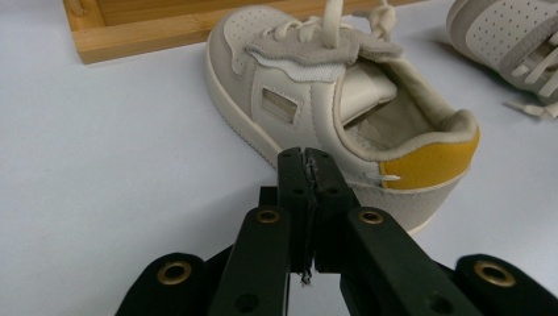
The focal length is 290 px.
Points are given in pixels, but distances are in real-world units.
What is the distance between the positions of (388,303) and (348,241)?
0.86 inches

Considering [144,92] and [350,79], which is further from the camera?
[144,92]

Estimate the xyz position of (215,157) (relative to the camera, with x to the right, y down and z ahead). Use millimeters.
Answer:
(-35, -1, 156)

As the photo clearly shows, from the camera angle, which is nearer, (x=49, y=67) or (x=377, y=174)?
(x=377, y=174)

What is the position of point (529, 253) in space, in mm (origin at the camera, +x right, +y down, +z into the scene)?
(137, 52, 155)

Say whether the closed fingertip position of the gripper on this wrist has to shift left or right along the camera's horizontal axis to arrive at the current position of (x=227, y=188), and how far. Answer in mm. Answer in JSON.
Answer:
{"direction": "left", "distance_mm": 36}

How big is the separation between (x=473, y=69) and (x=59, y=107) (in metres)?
0.303

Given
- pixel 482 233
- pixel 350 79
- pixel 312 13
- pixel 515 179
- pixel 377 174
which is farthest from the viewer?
pixel 312 13

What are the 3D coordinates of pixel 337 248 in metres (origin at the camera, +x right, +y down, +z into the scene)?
(0.017, 0.025, 0.081)

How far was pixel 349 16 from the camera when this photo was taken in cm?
25.4

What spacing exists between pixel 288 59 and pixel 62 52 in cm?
15.3

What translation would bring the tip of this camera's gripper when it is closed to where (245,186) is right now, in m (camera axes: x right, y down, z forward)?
(-0.027, 0.007, 0.037)

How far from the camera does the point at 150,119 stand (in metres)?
0.163

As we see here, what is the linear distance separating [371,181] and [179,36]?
0.534 ft

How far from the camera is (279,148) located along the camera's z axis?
141mm

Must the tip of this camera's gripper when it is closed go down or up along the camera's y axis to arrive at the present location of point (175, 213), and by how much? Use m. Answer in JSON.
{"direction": "down", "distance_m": 0.019}

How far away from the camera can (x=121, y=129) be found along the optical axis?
0.156 meters

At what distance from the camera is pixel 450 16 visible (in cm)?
22.6

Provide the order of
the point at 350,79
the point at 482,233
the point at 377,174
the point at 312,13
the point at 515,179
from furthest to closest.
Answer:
the point at 312,13, the point at 515,179, the point at 482,233, the point at 350,79, the point at 377,174

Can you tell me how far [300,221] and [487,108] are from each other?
21.3 centimetres

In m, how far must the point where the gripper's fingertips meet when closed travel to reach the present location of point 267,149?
0.039

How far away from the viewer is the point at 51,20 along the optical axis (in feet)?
0.631

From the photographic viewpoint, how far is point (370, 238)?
0.064 metres

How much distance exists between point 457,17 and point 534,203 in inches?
5.70

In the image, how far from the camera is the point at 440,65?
237 millimetres

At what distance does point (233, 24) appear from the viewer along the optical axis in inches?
6.44

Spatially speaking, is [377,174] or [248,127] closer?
[377,174]
